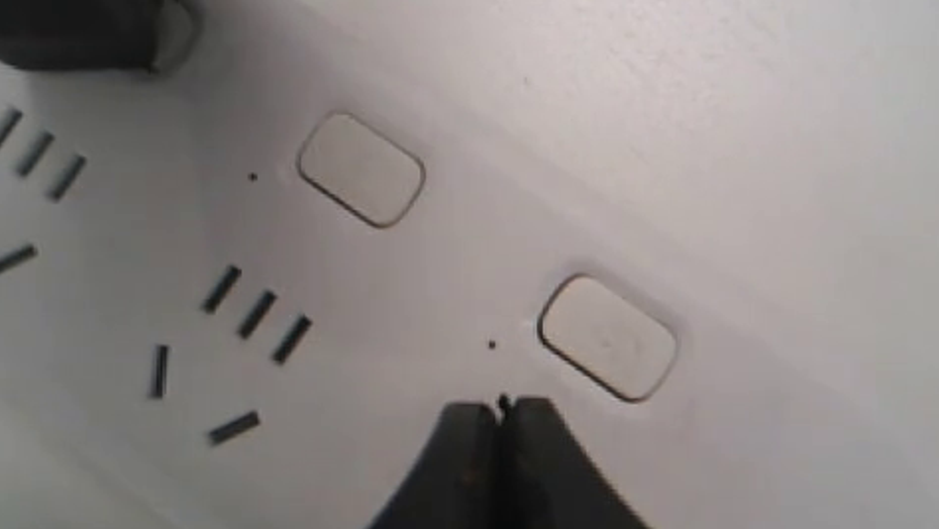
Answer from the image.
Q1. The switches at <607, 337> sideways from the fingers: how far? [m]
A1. right 0.016 metres

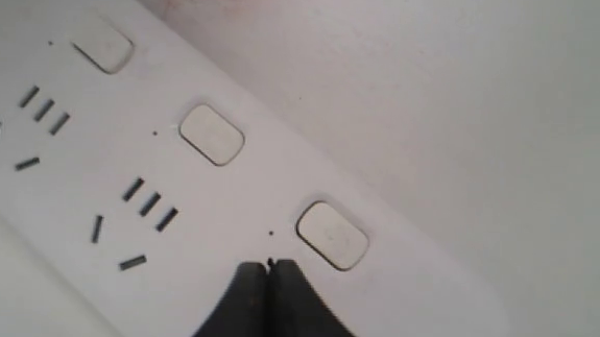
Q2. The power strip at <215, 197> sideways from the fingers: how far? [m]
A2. left 0.015 metres

